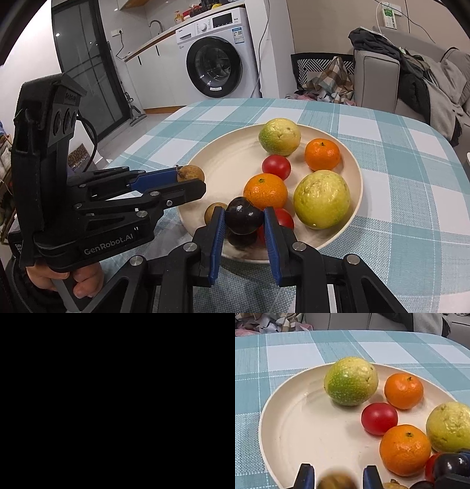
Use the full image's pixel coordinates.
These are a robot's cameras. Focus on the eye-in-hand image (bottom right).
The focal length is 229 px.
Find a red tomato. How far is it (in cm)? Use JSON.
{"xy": [379, 418], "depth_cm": 19.0}
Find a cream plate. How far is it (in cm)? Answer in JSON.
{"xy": [303, 436], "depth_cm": 19.3}
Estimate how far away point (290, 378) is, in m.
0.21
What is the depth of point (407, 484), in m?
0.17
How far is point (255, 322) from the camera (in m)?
1.33
